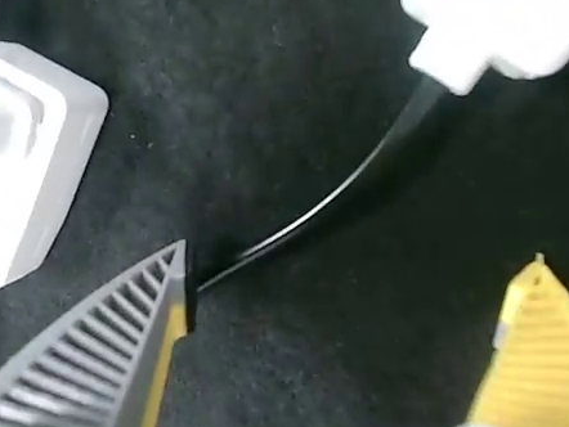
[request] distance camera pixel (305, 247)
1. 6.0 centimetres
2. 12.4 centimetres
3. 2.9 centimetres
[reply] 2.
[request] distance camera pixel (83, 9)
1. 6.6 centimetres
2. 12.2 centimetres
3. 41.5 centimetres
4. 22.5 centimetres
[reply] 2.
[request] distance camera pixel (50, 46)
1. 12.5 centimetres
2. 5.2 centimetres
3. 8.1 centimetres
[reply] 1.
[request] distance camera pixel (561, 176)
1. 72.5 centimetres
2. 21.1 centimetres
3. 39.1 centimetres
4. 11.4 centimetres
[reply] 4.
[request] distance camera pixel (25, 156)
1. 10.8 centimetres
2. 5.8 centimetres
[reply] 1.
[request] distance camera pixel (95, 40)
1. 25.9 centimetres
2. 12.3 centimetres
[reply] 2.
